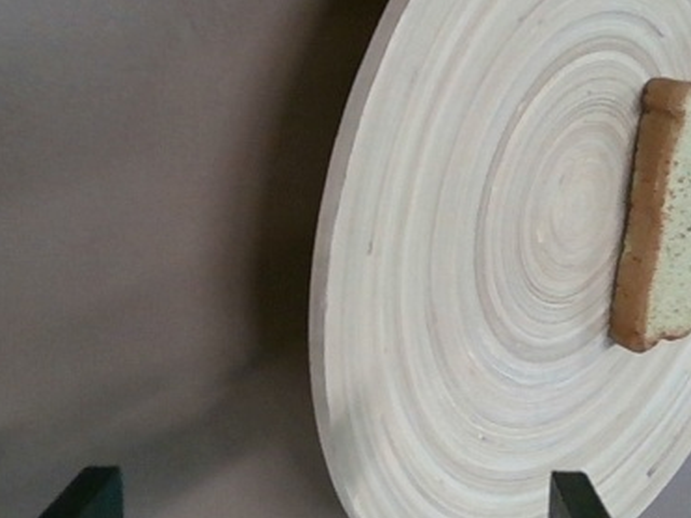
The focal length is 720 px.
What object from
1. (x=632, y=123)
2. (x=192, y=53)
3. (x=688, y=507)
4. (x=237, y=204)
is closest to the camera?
(x=192, y=53)

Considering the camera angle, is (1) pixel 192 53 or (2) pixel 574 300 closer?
(1) pixel 192 53

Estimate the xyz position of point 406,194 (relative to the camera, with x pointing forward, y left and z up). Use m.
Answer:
(0.200, -0.017, 0.018)

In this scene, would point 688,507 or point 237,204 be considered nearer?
point 237,204

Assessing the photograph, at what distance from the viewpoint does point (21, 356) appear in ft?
0.565

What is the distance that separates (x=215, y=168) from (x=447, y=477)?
13.5 centimetres

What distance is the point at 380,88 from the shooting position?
0.163 m

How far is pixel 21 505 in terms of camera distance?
7.24 inches

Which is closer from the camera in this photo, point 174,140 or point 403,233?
point 174,140

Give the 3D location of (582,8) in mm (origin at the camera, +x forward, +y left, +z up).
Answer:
(237, -81, 86)

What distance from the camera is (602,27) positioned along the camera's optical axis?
0.250 m

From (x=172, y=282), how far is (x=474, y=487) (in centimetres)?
13.9

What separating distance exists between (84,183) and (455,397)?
5.71 inches

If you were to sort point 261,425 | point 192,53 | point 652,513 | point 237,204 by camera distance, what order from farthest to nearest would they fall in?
1. point 652,513
2. point 261,425
3. point 237,204
4. point 192,53

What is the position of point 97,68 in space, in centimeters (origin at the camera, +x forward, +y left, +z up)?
(16.2, 5.5, 4.3)

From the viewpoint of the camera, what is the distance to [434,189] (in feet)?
0.702

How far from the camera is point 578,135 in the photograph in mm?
267

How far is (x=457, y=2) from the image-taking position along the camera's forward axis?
0.182 metres

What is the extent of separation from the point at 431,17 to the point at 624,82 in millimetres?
136

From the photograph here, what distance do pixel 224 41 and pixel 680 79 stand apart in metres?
0.193

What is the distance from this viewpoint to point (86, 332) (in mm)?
180

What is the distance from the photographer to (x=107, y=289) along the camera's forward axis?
0.180 metres

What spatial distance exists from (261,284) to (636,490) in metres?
0.223
